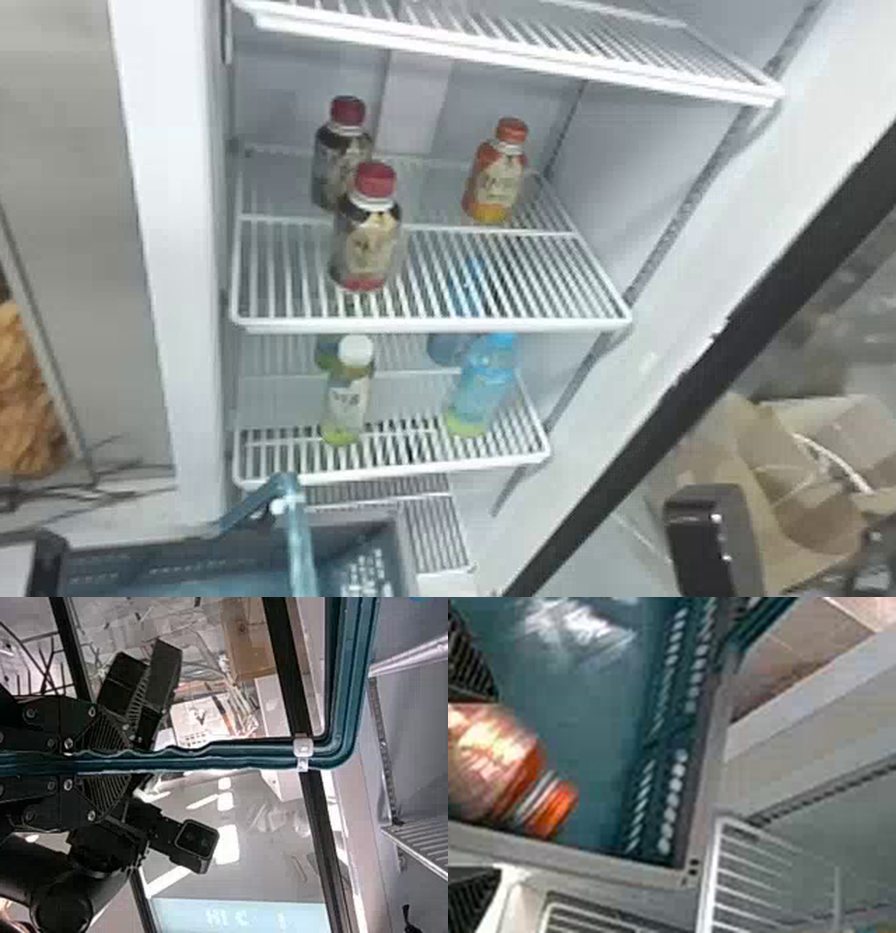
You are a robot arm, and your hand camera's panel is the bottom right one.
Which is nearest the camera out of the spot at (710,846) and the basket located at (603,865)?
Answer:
basket located at (603,865)
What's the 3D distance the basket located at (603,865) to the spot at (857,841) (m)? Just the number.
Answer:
0.391
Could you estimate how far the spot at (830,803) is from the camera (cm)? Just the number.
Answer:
52.2
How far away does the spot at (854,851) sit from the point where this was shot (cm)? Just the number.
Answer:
60.4
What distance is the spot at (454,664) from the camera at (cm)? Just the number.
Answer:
16.4
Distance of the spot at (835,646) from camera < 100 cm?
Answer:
No.
